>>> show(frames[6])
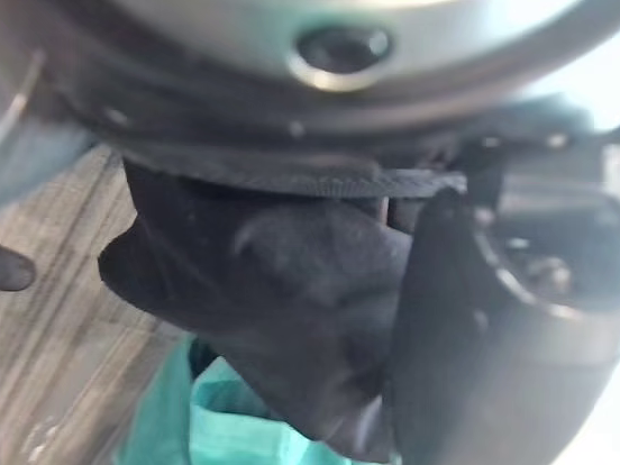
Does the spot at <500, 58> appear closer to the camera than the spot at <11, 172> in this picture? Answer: Yep
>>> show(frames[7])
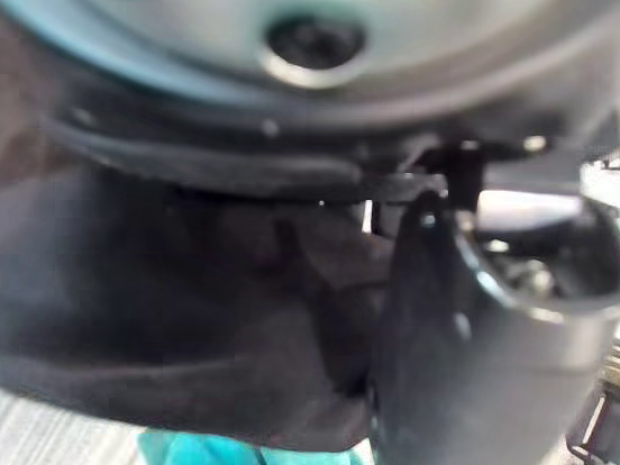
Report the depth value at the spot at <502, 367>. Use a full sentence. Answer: The spot at <502, 367> has a depth from the camera of 0.047 metres.
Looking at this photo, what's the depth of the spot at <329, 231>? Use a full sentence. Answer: The camera's distance to the spot at <329, 231> comes out to 0.105 metres.
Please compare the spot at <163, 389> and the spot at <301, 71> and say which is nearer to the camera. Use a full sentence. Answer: Out of the spot at <163, 389> and the spot at <301, 71>, closest to the camera is the spot at <301, 71>.
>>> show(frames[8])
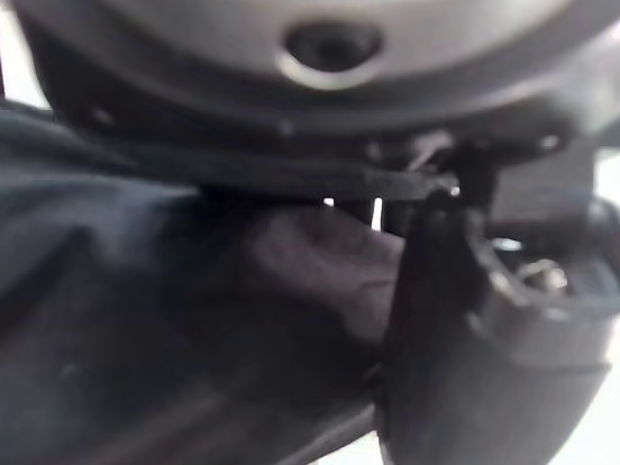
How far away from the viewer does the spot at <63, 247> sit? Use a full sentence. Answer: The camera depth at the spot at <63, 247> is 0.078 metres.
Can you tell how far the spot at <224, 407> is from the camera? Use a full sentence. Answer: In this image, the depth of the spot at <224, 407> is roughly 0.074 metres.
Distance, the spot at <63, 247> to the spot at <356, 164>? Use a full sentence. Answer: Going straight from the spot at <63, 247> to the spot at <356, 164> covers 0.069 metres.
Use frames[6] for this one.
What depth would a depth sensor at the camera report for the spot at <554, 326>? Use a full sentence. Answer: In camera coordinates, the spot at <554, 326> has a depth of 0.041 metres.
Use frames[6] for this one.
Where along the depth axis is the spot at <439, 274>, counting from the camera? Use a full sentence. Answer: The depth of the spot at <439, 274> is 0.052 metres.
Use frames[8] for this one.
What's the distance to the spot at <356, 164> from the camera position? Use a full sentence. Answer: The camera depth at the spot at <356, 164> is 0.055 metres.
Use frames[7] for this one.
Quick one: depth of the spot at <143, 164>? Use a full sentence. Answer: The spot at <143, 164> lies at roughly 0.064 metres from the camera.
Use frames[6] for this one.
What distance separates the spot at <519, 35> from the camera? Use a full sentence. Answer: In camera coordinates, the spot at <519, 35> has a depth of 0.040 metres.
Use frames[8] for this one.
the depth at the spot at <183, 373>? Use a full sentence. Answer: The camera depth at the spot at <183, 373> is 0.073 metres.
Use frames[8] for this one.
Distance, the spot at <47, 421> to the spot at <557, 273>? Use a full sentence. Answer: Measured in 3D, the distance from the spot at <47, 421> to the spot at <557, 273> is 0.094 metres.
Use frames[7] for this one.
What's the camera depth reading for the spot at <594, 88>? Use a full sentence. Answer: In camera coordinates, the spot at <594, 88> has a depth of 0.049 metres.
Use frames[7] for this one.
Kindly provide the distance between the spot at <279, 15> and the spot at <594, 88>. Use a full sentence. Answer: The real-world distance between the spot at <279, 15> and the spot at <594, 88> is approximately 0.046 metres.
